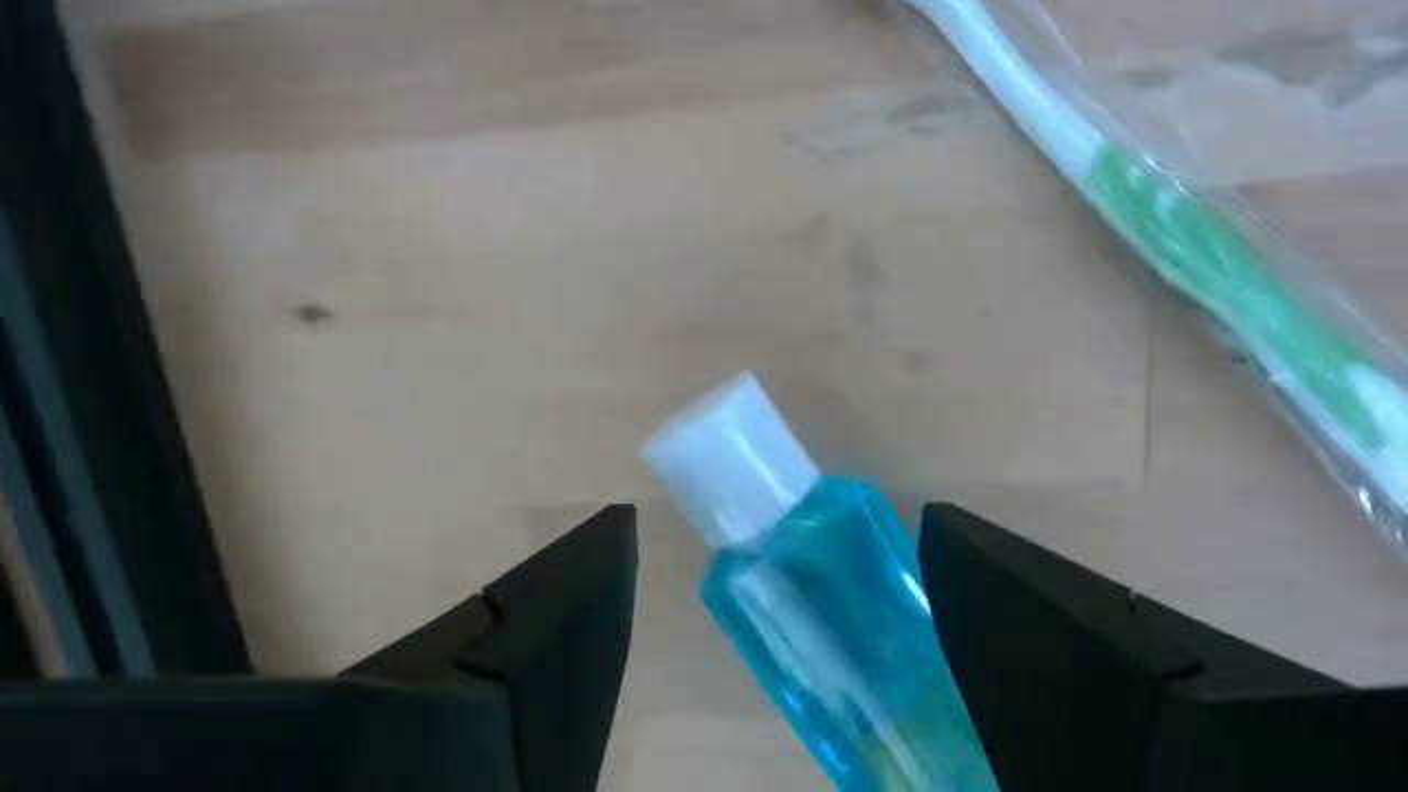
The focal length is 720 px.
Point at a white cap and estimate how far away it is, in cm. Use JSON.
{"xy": [727, 458], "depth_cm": 12.6}
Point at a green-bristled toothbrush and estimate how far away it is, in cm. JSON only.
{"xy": [1347, 403], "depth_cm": 10.8}
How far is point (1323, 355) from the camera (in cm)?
10.6
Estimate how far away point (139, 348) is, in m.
0.136
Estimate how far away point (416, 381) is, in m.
0.138
